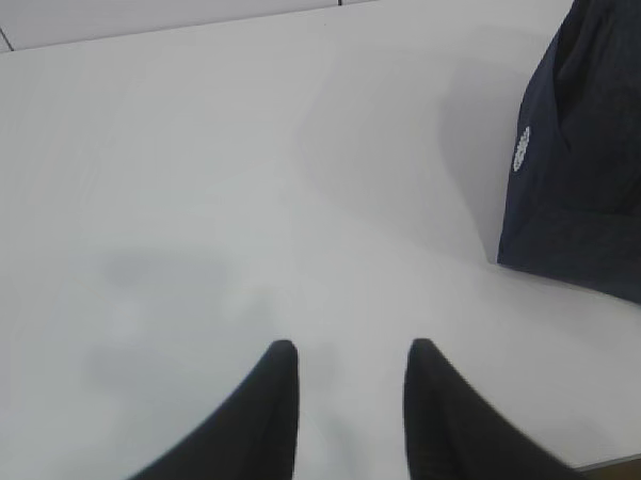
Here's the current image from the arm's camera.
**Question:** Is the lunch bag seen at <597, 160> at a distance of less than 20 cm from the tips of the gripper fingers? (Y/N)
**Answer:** N

